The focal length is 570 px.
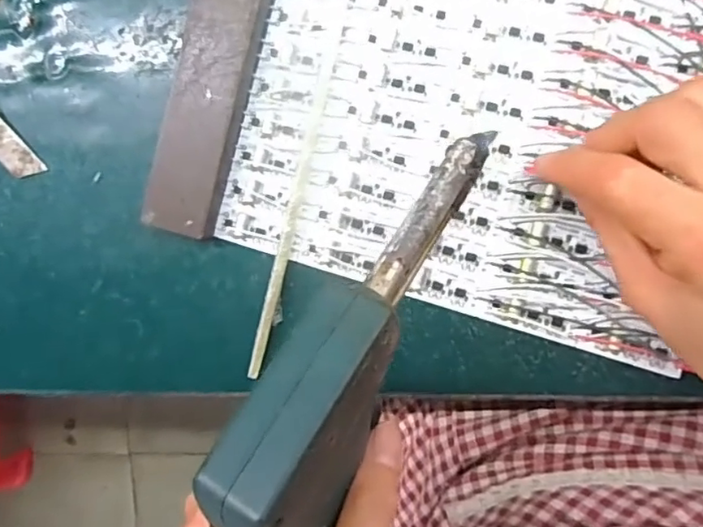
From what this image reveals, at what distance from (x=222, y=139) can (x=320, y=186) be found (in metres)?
0.054

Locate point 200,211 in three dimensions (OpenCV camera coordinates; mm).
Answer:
(-75, -27, 275)

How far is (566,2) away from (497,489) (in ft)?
0.891

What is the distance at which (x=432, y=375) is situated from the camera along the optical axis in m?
0.296

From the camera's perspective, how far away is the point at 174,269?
0.972 ft

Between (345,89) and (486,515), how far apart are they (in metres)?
0.259

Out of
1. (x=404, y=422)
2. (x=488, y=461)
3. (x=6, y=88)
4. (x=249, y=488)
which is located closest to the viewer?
(x=249, y=488)

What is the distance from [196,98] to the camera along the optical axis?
26.7cm

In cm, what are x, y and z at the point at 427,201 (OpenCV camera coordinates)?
(2.8, -2.4, 21.7)

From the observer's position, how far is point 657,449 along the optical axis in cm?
33.0

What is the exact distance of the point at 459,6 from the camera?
0.875 ft

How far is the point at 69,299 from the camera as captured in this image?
0.303m

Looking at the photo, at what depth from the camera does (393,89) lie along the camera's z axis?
10.79 inches

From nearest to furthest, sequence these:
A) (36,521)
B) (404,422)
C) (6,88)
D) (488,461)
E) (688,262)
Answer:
(688,262) → (6,88) → (488,461) → (404,422) → (36,521)

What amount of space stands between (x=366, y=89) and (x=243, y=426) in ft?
0.572

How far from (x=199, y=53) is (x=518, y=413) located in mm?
275

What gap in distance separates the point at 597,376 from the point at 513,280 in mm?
60

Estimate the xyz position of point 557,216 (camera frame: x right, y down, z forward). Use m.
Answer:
(0.095, -0.023, 0.272)

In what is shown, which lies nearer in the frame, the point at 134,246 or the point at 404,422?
the point at 134,246

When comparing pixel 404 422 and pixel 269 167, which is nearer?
pixel 269 167

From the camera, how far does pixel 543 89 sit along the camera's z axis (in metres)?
0.268

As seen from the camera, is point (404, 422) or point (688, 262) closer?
point (688, 262)

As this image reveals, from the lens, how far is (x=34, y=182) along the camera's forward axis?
299mm
